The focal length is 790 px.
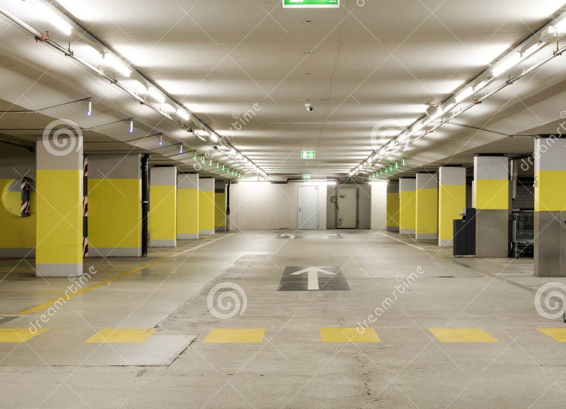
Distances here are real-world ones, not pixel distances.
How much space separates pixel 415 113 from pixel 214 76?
24.1 feet

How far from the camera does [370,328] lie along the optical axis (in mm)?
10789

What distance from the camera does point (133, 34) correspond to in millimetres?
11464

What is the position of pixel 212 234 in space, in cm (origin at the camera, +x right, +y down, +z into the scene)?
(-404, 173, 4531)

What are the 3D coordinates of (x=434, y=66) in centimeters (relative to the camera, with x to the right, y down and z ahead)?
(267, -243, 1401)

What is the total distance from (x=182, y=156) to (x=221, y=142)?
2.41 metres

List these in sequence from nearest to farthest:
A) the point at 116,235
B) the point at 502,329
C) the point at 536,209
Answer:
the point at 502,329, the point at 536,209, the point at 116,235

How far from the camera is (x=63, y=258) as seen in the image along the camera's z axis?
1883 cm

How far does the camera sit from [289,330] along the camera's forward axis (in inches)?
417

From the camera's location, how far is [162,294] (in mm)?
15064

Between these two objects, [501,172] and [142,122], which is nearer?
[142,122]

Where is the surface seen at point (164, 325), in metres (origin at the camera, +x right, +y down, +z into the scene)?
(-1.67, 1.70, 11.13)

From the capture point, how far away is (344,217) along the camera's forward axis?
56.1 m

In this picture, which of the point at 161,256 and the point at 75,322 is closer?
the point at 75,322

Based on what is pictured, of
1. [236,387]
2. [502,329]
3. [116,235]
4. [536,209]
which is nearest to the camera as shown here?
[236,387]

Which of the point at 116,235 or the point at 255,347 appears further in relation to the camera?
the point at 116,235

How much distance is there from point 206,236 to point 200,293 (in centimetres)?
2800

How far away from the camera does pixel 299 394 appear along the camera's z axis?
6987 millimetres

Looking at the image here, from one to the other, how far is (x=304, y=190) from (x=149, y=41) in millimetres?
43644

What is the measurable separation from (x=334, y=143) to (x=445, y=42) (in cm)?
1726

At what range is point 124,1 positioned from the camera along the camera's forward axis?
9682 mm

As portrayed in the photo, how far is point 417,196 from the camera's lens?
3890 cm

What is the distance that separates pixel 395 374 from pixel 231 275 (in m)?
11.5
